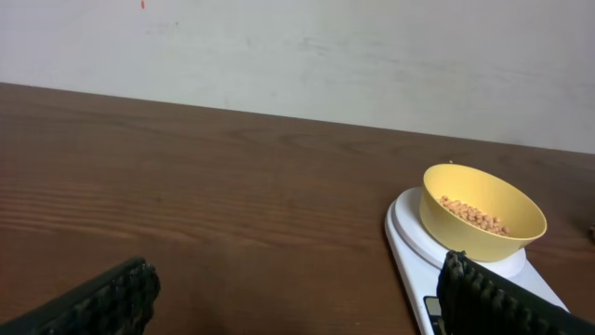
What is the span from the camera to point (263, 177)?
422 mm

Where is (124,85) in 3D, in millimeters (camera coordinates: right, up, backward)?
(-328, 154, -558)

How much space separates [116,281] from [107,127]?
0.475m

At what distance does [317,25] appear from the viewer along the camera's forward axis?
1.739 feet

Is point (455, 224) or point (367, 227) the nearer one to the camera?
point (455, 224)

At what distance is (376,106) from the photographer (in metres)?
0.622

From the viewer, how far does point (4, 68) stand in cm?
52.8

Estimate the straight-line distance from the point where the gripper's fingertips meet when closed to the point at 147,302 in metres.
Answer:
0.046

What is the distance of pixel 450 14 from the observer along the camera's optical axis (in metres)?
0.537

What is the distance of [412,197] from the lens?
36.6cm

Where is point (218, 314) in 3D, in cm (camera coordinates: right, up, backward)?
(-6.7, -12.0, -24.7)

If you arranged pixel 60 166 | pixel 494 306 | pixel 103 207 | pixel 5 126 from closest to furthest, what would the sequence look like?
1. pixel 494 306
2. pixel 103 207
3. pixel 60 166
4. pixel 5 126

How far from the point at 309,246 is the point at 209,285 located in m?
0.110

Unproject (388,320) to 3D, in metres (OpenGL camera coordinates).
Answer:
(0.078, -0.136, -0.267)

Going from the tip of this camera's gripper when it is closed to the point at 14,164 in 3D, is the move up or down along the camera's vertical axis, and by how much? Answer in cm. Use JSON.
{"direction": "up", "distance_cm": 3.8}

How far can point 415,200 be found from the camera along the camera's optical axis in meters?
0.359

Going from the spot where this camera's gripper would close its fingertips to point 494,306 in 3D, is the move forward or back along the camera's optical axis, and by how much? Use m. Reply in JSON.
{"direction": "back", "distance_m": 0.025}

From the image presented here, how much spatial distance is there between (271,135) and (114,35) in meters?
0.317

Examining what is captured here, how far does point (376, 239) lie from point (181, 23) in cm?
46.8

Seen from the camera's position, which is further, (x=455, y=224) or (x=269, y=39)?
(x=269, y=39)

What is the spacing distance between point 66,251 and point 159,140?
221 millimetres

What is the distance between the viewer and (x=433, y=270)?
0.294 m

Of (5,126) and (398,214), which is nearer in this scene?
(398,214)

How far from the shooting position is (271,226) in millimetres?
342

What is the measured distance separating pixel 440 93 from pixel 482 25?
0.137 metres

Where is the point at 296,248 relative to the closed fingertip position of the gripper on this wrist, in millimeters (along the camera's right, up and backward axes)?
(-3, -52, -226)

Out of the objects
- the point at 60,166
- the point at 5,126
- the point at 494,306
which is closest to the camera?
the point at 494,306
